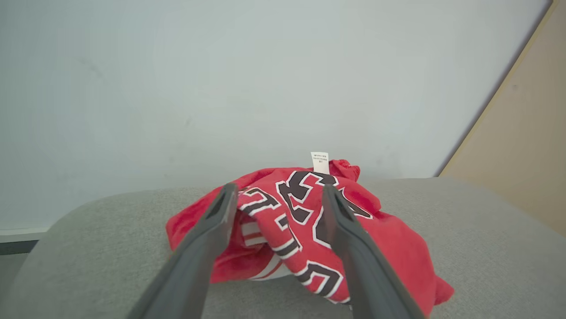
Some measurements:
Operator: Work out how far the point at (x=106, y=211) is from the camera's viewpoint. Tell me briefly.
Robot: Looks like 23.9 cm.
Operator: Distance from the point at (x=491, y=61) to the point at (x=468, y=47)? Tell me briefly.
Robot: Roughly 13.2 cm.
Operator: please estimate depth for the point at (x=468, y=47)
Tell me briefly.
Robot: Roughly 60.4 cm.
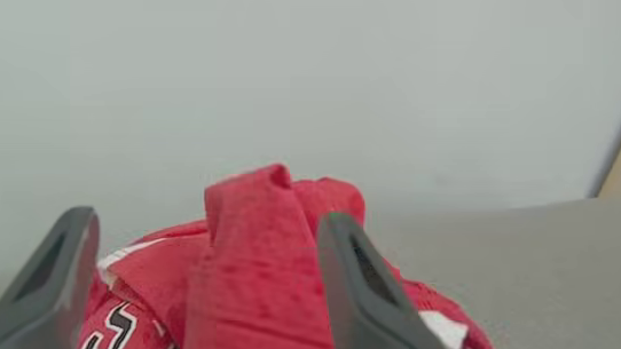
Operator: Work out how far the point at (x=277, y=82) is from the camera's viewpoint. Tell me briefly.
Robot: Looks like 71.1 cm.
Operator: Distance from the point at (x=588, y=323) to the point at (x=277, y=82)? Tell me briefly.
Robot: Roughly 43.7 cm.
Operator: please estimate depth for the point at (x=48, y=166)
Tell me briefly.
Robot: Roughly 58.9 cm.
